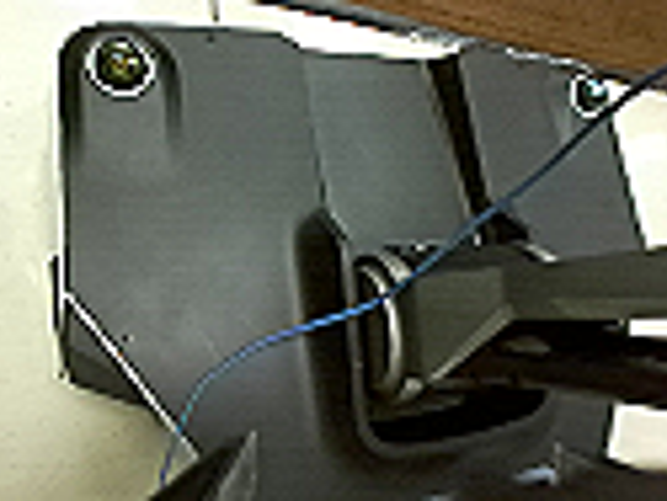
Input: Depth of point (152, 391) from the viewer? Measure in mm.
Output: 378 millimeters
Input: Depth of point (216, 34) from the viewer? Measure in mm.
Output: 454 millimeters
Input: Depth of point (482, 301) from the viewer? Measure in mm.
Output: 319 millimeters
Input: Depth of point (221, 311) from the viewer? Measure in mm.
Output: 406 millimeters
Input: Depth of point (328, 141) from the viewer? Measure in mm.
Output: 508 millimeters
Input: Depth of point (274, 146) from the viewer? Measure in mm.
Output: 452 millimeters
